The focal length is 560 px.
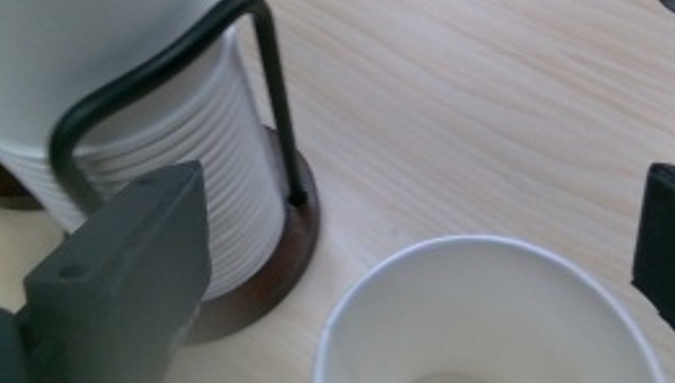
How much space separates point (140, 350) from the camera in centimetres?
7.4

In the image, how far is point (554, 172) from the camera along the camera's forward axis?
252 mm

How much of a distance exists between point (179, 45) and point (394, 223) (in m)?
0.140

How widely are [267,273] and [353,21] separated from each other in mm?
163

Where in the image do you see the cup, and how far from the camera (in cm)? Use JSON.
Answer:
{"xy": [497, 363], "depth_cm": 19.2}

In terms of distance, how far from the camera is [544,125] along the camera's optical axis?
266 mm

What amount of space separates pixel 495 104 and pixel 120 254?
23.6cm

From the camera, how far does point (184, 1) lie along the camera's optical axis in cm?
13.6

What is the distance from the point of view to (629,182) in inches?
9.64

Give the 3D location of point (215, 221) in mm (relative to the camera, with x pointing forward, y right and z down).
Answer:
(187, -39, 9)

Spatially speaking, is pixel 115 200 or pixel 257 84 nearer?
pixel 115 200

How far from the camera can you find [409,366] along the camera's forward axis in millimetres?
197

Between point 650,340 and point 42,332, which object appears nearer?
point 42,332

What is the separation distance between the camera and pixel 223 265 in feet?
0.680

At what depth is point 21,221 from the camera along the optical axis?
263 millimetres

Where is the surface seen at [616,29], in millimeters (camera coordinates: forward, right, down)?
(297, 155, -90)

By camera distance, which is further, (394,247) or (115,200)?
(394,247)

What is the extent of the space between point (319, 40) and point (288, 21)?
0.97 inches
